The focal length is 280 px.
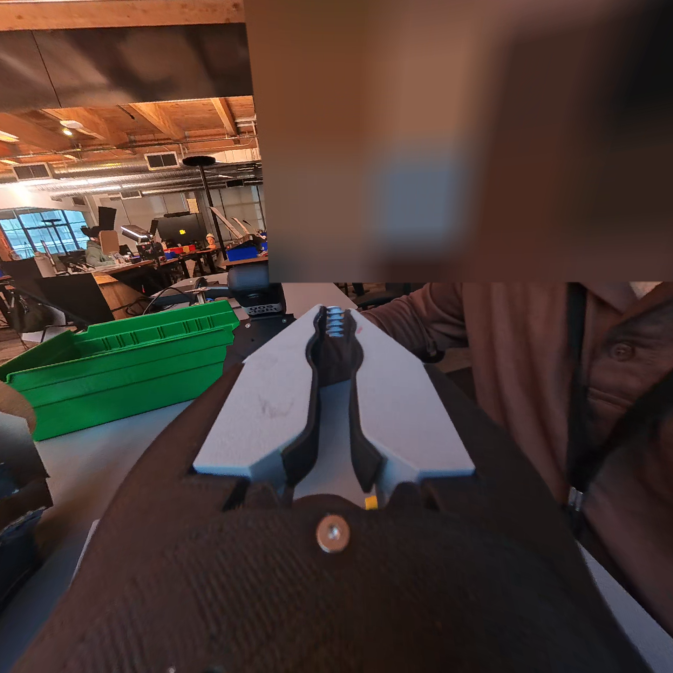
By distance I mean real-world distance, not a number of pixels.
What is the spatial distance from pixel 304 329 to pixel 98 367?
15.26 inches

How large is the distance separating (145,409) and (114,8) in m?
4.187

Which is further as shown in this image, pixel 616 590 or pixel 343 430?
pixel 343 430

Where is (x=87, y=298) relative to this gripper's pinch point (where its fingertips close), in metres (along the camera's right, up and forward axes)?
(-0.738, 0.099, 0.683)

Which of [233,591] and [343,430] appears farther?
[343,430]

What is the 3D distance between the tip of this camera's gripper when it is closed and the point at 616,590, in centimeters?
22.9

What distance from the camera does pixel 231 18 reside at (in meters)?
2.764

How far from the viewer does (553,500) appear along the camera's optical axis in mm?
58

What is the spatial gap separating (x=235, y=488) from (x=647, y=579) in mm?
263

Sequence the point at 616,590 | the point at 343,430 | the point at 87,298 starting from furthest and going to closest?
the point at 87,298, the point at 343,430, the point at 616,590

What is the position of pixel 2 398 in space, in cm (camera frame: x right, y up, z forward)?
(-35.2, -6.6, 29.8)

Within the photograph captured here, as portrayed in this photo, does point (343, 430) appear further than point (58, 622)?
Yes

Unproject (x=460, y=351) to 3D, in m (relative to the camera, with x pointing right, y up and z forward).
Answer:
(0.226, -0.027, 0.515)

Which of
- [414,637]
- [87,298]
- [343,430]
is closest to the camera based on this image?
[414,637]

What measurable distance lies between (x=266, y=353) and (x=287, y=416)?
0.031 metres

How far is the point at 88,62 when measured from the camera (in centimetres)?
287.0

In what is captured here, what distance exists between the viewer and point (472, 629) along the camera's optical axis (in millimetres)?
40

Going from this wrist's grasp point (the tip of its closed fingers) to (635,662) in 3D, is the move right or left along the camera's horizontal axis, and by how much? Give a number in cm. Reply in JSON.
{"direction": "right", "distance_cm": 4.2}

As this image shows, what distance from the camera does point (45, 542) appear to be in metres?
0.236

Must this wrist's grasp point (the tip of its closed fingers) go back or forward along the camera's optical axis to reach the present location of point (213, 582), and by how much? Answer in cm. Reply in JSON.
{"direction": "back", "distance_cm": 10.8}

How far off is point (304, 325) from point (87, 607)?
8.9 cm

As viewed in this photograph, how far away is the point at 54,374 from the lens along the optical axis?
34.8 cm

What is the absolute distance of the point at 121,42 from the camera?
283.7cm

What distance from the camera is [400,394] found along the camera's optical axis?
0.084m

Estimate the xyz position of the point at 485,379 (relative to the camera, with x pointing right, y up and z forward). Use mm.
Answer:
(163, -47, 308)

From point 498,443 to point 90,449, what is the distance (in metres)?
0.450

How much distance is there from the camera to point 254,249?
8.954ft
